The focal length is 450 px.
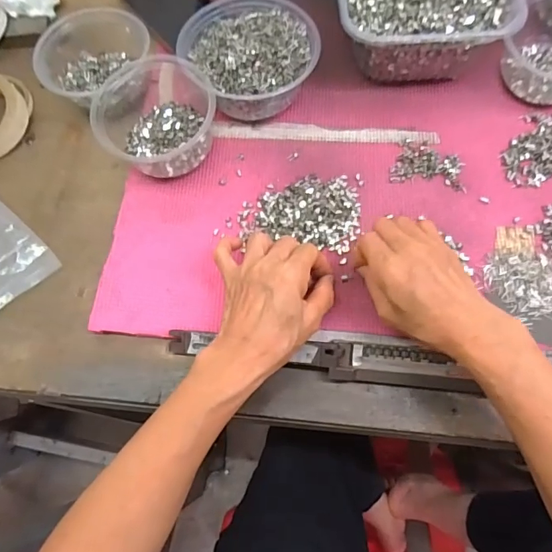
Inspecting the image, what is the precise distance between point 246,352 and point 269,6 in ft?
1.200

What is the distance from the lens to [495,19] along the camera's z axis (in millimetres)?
434

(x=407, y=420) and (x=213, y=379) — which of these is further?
(x=407, y=420)

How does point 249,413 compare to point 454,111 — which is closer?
point 249,413

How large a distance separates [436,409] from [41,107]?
0.523 meters

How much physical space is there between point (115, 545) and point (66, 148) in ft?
1.291

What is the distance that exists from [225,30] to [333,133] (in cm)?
14.6

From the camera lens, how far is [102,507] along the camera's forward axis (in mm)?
297

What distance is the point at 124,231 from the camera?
17.37 inches

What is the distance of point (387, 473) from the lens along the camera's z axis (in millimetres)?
1001

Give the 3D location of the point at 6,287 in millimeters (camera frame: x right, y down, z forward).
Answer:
(-257, 11, 431)

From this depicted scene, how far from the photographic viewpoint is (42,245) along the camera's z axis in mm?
447

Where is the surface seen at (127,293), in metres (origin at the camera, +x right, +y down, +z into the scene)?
(-0.136, 0.017, 0.413)

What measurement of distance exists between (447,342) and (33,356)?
35.6 centimetres

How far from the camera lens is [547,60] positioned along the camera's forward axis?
482mm

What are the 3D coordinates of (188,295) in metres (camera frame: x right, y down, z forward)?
(-0.080, 0.018, 0.412)

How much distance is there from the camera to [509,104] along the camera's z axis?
47.2 cm

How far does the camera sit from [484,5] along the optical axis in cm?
44.4

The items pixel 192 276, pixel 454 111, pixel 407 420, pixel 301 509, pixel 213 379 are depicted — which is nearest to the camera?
pixel 213 379

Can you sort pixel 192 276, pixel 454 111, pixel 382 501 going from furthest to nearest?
pixel 382 501, pixel 454 111, pixel 192 276

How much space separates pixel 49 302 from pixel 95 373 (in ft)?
0.279

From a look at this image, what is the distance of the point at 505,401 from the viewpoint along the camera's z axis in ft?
0.961

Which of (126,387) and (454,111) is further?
(454,111)
